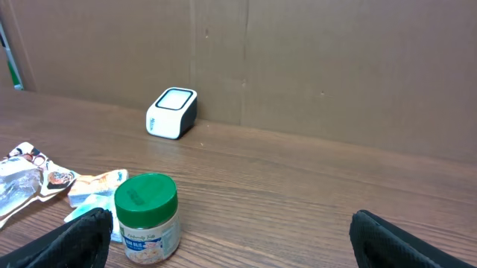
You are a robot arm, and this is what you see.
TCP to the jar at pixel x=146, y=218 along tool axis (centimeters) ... 11
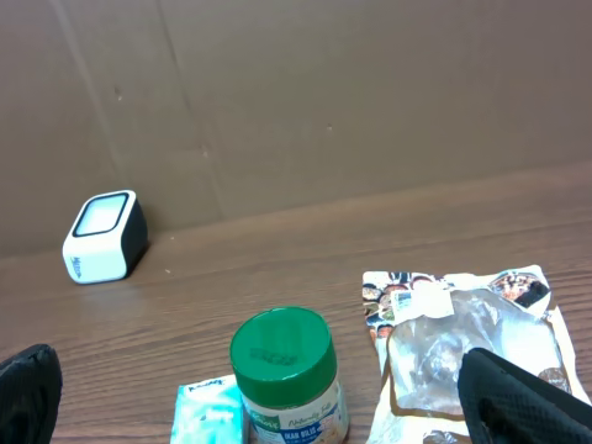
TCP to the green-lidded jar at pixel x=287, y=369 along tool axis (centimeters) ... 10
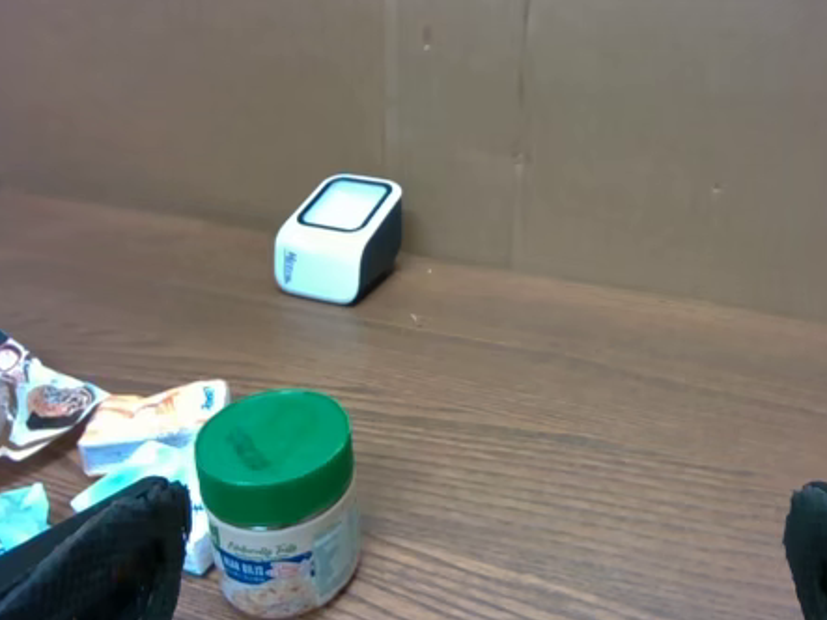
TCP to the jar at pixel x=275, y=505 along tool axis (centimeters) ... 11
